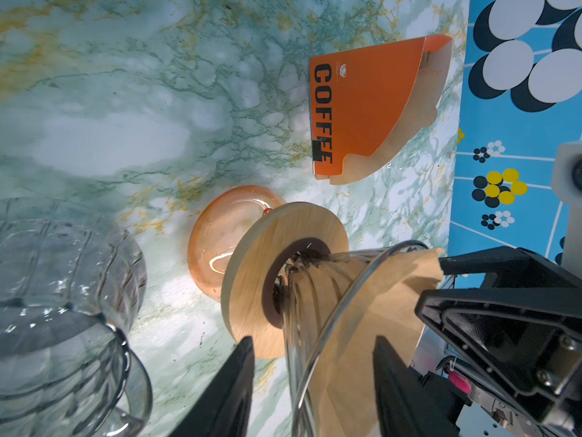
Camera-to-point (274, 70) range? [m] Tell me briefly. Measured from the camera, point (274, 70) is 0.228 m away.
Of the orange filter packet at (366, 106) and point (576, 358), which has the smaller depth? Answer in a sentence. Of point (576, 358) and the orange filter packet at (366, 106), the one nearer the lens is point (576, 358).
How far from the camera would you say point (66, 129) is? [m] Tell me briefly. The range from the camera to point (66, 129) is 0.164 m.
Point (154, 416) further away than point (241, 297)? Yes.
How distant is the orange filter packet at (366, 106) from point (576, 358)? [m] Answer in a sentence. The straight-line distance between point (576, 358) and the orange filter packet at (366, 106) is 0.192 m.
closer to camera: point (18, 7) or point (224, 239)? Answer in a sentence. Of point (18, 7) and point (224, 239), the one in front from the camera's view is point (18, 7).
